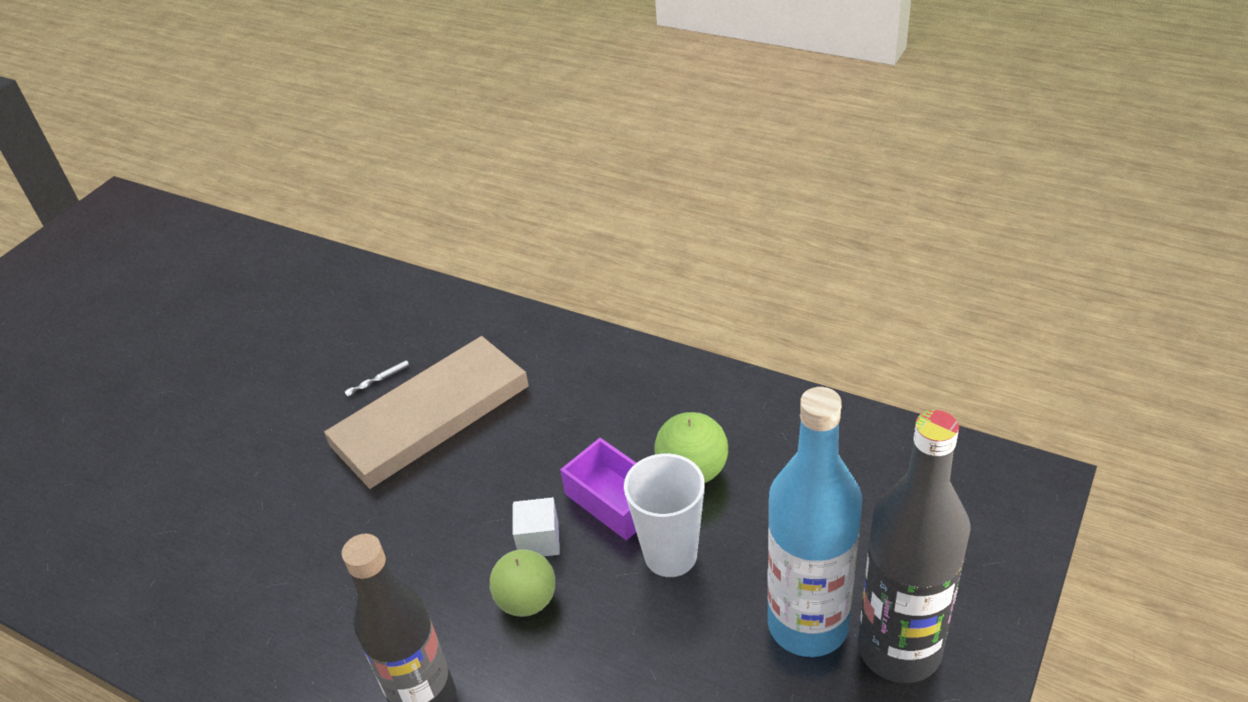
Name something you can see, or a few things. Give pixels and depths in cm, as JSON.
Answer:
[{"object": "tray", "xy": [601, 485], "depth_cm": 116.0}]

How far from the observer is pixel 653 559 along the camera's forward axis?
1.056 meters

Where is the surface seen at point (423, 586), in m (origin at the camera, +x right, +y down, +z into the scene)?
(-0.201, 0.237, 1.089)

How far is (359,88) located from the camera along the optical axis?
3353 millimetres

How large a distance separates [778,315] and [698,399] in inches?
48.60

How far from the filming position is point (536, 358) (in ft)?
4.318

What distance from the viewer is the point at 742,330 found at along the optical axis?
2419mm

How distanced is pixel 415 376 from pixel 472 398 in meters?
0.083

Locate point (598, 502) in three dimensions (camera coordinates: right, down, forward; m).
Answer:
(-0.026, 0.155, 1.107)

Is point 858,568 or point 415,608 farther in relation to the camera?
point 858,568

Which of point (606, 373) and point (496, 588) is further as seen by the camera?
point (606, 373)

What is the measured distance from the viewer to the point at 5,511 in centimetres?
121.0

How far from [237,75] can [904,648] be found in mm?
3163

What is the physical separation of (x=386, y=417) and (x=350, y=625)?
0.256m

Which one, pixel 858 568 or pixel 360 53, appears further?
pixel 360 53

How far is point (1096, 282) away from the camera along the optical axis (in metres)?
2.431

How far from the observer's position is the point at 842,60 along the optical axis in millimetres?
3229

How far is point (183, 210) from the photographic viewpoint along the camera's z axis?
1612 mm
